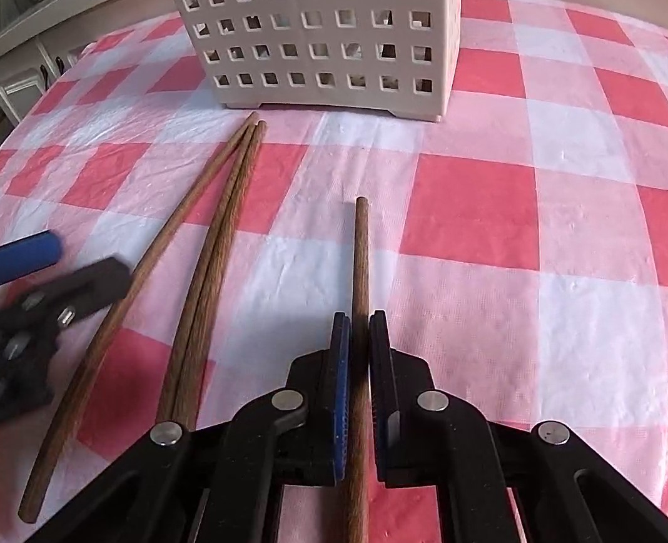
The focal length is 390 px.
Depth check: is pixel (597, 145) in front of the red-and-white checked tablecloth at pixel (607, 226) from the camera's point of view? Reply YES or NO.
NO.

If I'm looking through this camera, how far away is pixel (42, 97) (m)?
0.34 meters.

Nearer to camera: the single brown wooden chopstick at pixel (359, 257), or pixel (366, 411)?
Pixel (366, 411).

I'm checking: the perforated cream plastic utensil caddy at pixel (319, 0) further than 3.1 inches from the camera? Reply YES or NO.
YES.

